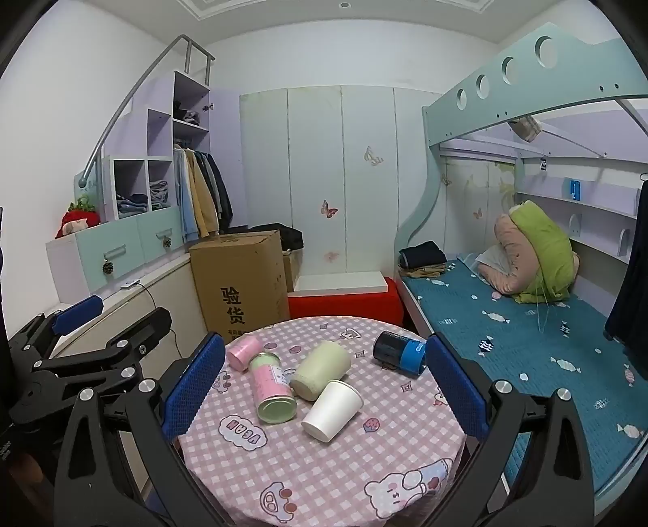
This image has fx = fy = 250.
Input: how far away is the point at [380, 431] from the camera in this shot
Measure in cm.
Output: Roughly 32.8 cm from the viewpoint.
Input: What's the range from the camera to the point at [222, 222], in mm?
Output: Maybe 1637 mm.
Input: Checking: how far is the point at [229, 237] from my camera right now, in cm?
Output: About 137.5 cm from the camera.
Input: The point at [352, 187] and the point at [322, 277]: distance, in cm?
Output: Close to 70.1 cm.
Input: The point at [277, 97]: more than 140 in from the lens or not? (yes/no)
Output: No.
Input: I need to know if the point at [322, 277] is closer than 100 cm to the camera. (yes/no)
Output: No.
